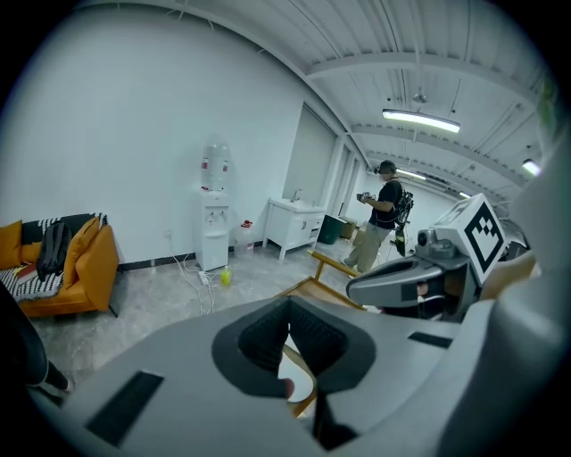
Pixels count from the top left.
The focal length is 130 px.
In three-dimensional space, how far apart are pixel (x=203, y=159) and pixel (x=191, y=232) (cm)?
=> 82
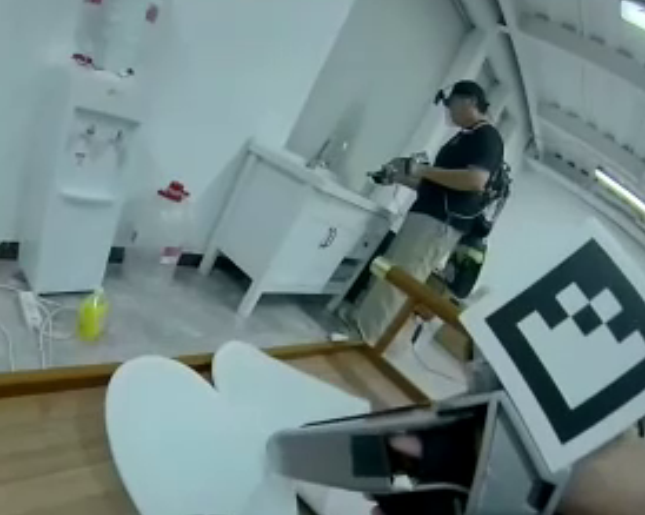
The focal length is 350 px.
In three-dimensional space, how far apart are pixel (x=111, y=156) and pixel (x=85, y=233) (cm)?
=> 31
